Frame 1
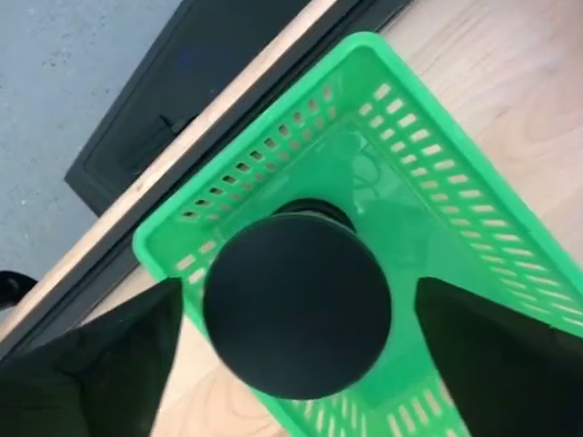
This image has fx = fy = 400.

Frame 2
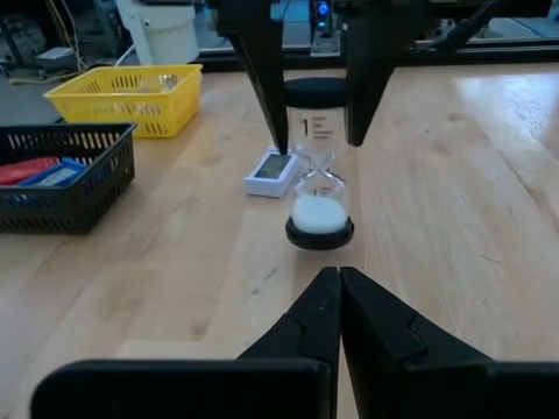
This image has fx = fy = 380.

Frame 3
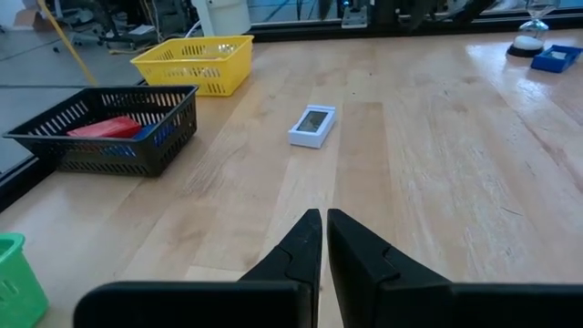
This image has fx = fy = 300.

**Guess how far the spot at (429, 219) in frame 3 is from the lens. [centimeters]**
21.9

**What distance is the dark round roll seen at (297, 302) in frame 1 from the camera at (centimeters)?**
9.7

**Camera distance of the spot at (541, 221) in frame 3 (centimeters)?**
20.8

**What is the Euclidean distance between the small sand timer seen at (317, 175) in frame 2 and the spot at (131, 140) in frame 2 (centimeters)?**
20.2

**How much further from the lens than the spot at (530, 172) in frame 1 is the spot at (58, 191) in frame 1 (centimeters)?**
86.2

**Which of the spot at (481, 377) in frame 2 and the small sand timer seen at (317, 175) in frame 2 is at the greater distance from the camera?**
small sand timer seen at (317, 175) in frame 2

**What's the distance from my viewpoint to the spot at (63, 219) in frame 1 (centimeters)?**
105.5

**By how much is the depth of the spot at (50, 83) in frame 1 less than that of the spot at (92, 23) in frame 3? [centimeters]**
241.2

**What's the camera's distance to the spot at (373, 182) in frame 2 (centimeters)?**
33.8

